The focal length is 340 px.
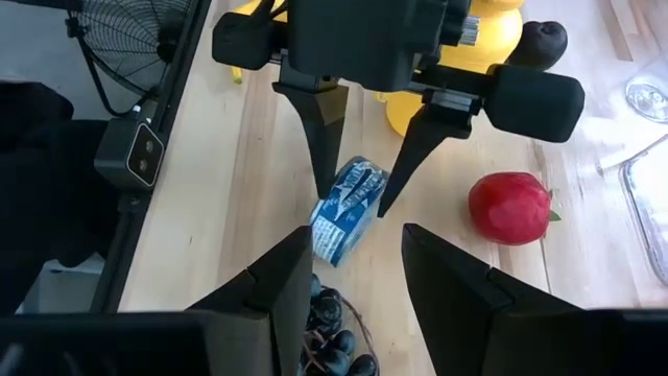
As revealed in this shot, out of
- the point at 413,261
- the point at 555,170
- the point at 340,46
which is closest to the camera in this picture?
the point at 413,261

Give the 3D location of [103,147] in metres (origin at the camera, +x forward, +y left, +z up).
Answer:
(0.257, 0.175, 0.029)

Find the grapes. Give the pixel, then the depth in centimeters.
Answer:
(333, 336), 24.9 centimeters

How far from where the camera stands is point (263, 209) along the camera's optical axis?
30.6 cm

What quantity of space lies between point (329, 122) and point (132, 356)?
181 millimetres

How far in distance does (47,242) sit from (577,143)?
2.049 ft

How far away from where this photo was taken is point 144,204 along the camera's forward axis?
0.294 meters

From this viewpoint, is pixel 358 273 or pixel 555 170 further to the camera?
pixel 555 170

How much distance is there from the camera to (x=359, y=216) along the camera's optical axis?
232mm

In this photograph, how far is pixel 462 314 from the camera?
2.69 inches

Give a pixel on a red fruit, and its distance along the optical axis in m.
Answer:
(509, 207), 0.270 m

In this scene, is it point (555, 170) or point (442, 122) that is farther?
point (555, 170)

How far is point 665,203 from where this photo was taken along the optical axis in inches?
13.92

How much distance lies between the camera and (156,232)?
28.8cm

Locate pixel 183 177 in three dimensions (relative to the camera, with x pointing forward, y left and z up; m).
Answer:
(0.310, 0.137, 0.008)

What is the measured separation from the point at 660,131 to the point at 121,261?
581 millimetres

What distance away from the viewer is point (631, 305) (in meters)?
0.307

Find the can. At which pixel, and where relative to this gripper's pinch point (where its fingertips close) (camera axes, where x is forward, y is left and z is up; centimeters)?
[350,212], offset (12.1, -0.1, 0.1)

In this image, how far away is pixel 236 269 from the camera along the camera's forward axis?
0.930ft

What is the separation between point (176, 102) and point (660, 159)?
0.527 meters
